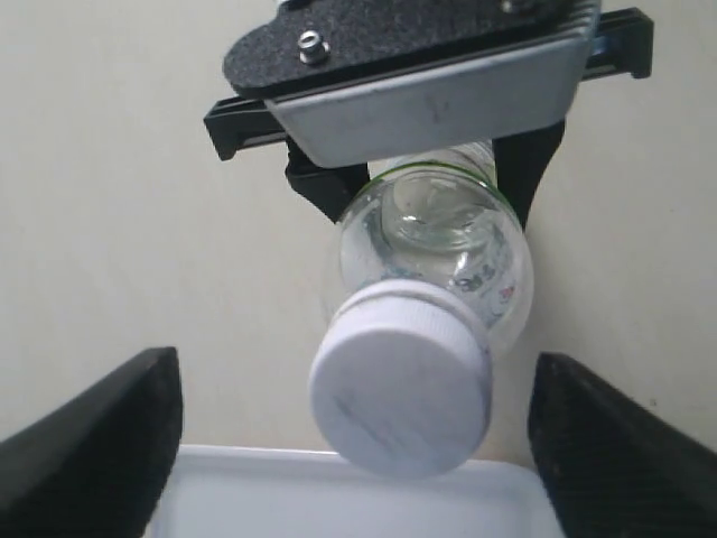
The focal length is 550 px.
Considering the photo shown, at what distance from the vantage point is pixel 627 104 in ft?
0.996

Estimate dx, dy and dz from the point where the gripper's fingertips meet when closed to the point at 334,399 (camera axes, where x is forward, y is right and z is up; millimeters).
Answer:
(-10, -6, 1)

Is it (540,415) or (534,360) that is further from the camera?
(534,360)

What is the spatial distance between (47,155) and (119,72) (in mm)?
85

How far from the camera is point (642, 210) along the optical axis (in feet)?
0.979

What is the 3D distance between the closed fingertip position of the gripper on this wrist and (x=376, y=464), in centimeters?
1.5

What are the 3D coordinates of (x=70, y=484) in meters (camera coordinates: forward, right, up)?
(0.076, -0.039, -0.033)

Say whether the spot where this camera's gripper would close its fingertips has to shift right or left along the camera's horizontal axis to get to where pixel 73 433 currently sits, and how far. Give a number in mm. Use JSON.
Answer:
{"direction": "left", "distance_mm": 43}

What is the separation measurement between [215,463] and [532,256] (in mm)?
256

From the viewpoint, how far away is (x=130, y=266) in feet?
1.293

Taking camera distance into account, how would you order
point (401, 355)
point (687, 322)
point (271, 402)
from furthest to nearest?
point (271, 402)
point (687, 322)
point (401, 355)

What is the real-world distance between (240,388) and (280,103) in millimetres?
283

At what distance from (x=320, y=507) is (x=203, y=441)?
0.302ft

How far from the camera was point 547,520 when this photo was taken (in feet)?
1.079

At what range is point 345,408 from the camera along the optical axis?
0.359 feet

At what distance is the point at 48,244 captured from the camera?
1.366ft

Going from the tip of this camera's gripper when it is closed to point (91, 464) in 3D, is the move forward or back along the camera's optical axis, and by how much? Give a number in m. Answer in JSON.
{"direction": "back", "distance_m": 0.037}

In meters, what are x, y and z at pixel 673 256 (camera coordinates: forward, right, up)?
(0.293, 0.167, -0.006)

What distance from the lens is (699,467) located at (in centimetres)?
7.6

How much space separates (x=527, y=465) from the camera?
1.018 feet

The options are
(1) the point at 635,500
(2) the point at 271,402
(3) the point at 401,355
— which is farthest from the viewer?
(2) the point at 271,402

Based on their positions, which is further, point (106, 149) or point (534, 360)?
point (106, 149)

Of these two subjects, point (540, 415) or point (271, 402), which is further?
point (271, 402)

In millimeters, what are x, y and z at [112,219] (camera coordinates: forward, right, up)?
(401, -176, 18)

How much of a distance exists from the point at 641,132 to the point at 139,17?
0.344 metres

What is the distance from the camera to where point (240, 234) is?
1.213 feet

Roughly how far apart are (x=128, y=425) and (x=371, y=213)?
10.2cm
